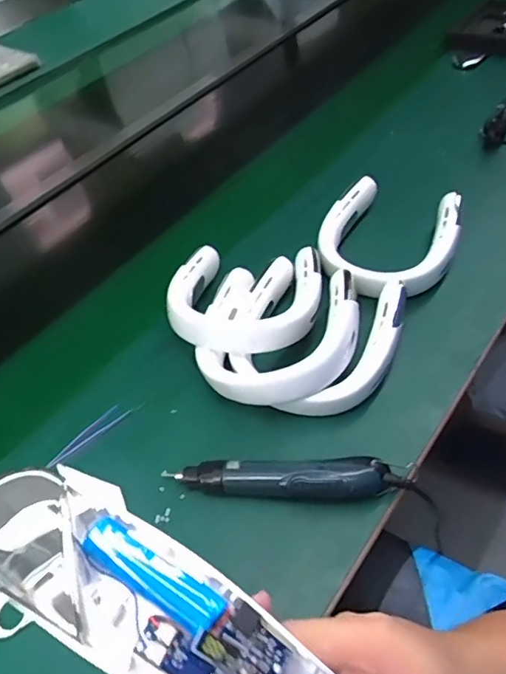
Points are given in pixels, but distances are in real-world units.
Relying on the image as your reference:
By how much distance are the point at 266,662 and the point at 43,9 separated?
2483mm

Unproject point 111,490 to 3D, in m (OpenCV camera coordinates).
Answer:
(-0.150, 0.163, 0.552)

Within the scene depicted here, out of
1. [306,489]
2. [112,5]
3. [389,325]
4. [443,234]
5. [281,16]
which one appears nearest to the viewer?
[306,489]

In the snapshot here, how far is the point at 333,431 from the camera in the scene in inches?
24.10

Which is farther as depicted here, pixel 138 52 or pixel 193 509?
pixel 138 52

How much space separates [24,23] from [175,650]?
2.537m

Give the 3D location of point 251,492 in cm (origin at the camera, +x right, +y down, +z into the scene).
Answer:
(-0.1, 15.9, 52.9)

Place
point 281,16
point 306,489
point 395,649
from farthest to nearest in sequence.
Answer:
point 281,16 → point 306,489 → point 395,649

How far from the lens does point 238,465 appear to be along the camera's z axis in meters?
0.535

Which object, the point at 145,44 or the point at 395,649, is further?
the point at 145,44

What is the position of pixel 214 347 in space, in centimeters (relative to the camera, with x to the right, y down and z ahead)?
(-4.6, 1.2, 61.6)

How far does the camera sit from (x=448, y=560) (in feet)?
2.097

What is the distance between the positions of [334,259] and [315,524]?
0.351 metres

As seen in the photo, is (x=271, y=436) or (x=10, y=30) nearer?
(x=271, y=436)

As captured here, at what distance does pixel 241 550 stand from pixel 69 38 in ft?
7.493

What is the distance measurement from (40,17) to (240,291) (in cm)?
204.9

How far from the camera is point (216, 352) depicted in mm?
614

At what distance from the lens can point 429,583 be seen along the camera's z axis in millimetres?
607

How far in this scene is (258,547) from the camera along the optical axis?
53.1cm

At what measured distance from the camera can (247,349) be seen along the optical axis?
2.037ft

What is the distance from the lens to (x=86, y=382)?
0.692 m

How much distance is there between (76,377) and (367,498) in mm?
424

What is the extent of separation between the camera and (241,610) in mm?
220
